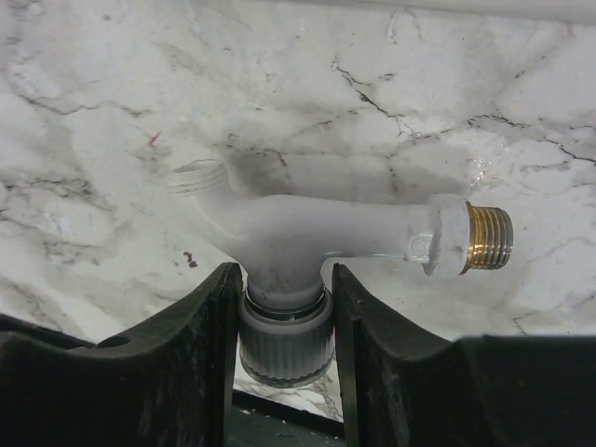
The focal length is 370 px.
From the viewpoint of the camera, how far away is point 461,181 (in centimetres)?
13.6

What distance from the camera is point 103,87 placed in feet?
0.447

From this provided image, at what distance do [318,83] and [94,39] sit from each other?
0.081 metres

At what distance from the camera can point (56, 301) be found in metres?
0.208

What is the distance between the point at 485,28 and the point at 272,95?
7.1cm

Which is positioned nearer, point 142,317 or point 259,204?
point 259,204

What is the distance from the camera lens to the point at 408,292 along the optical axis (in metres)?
0.168

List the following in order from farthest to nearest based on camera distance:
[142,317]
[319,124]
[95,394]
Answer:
[142,317]
[319,124]
[95,394]

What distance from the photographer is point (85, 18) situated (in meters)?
0.124

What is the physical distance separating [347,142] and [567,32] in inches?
2.88

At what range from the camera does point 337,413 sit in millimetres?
228

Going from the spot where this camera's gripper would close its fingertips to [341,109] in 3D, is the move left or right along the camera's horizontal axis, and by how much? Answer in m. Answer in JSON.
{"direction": "right", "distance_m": 0.020}

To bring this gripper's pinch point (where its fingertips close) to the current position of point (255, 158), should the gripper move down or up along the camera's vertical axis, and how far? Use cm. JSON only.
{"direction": "up", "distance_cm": 4.6}

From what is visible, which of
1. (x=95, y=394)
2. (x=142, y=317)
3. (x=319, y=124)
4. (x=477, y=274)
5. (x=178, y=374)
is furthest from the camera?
(x=142, y=317)

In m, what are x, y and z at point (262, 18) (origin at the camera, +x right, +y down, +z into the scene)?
(-0.013, -0.067, 0.117)

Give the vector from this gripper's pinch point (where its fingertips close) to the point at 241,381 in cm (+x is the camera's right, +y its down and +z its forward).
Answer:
(-3.1, 7.6, 7.5)

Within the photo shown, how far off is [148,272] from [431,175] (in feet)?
0.465

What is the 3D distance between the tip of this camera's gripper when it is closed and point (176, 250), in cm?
6.0

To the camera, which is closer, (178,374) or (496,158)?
(178,374)

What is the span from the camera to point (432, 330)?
0.587ft

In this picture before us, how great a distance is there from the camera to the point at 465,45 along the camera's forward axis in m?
0.113

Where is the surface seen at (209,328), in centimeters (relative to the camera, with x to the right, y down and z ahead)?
(-2.3, 2.5, 9.1)

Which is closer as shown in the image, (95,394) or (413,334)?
(95,394)

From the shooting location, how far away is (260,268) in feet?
0.388

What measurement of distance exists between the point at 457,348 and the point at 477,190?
119mm

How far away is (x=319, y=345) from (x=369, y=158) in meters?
0.070

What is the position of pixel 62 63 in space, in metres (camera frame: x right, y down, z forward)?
(-0.088, -0.060, 0.134)
